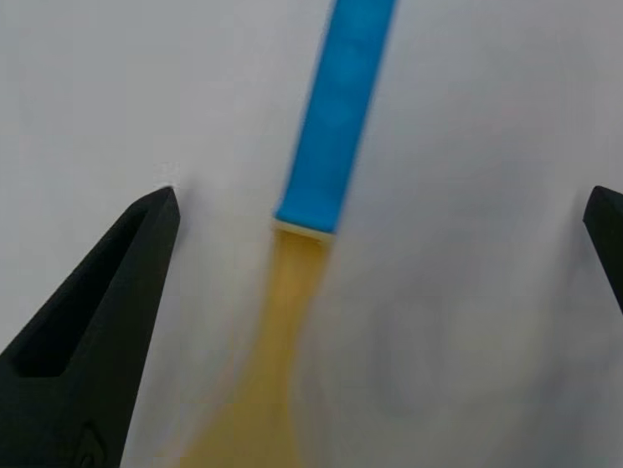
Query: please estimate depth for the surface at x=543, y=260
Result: 13.3 cm
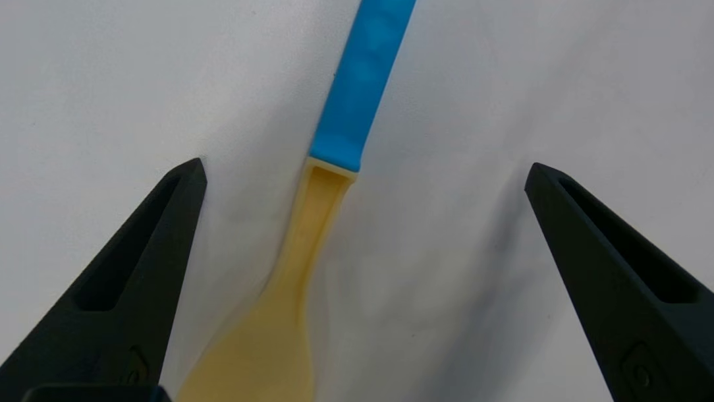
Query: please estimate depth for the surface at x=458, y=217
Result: 12.8 cm
